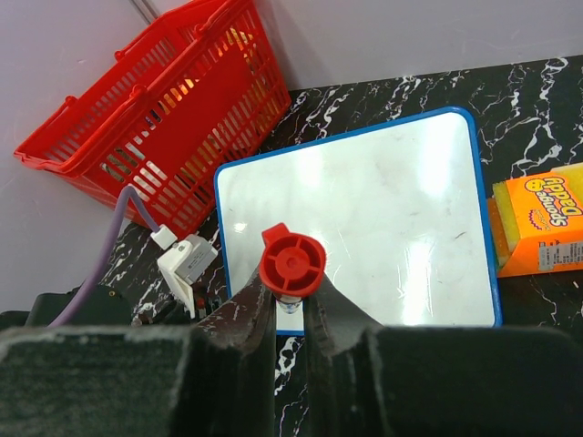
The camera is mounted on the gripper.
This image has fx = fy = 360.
Operator: How wide does the red cap at pixel (x=292, y=264) measure, in cm?
Robot: 1.8 centimetres.
Operator: What's the camera depth reading for the red cap at pixel (x=292, y=264), in cm?
Robot: 10.0 centimetres.
Operator: Can you tell how far the sponge box is from the camera, in cm?
Robot: 31.3 centimetres.
